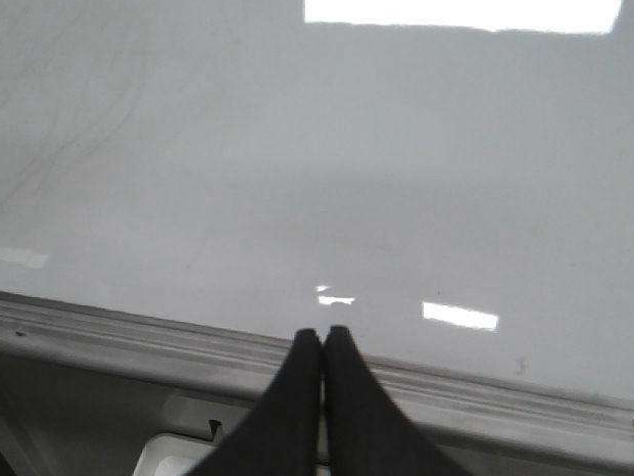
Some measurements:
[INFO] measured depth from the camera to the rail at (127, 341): 16.0 cm
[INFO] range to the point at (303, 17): 16.8 cm
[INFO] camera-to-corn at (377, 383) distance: no corn visible
